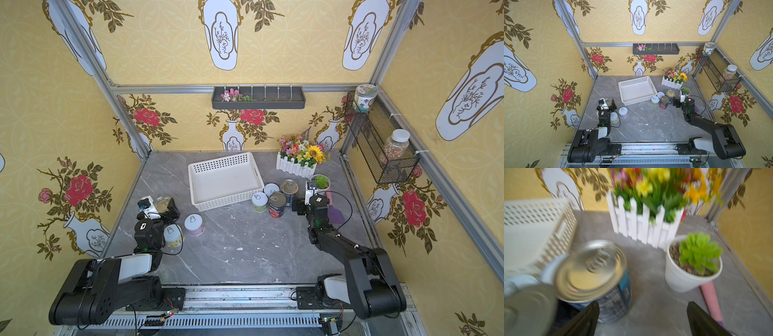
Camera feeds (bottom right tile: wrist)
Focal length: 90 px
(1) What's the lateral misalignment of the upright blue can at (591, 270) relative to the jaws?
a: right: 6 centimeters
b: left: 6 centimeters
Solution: b
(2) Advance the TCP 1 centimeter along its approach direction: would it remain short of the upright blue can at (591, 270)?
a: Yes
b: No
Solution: a
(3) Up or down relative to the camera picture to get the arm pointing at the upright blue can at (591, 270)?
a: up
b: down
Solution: a
